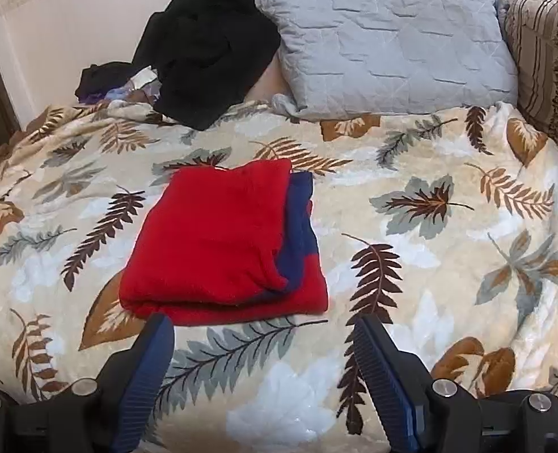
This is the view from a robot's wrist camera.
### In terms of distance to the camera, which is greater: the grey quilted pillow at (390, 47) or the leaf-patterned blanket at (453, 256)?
The grey quilted pillow.

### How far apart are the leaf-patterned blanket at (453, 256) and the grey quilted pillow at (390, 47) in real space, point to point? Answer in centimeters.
49 centimeters.

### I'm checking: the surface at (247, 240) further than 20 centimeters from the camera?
Yes.

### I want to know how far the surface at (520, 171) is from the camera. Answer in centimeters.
50 centimeters.

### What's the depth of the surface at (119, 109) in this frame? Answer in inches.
29 inches.

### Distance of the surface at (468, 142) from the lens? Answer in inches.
23 inches.

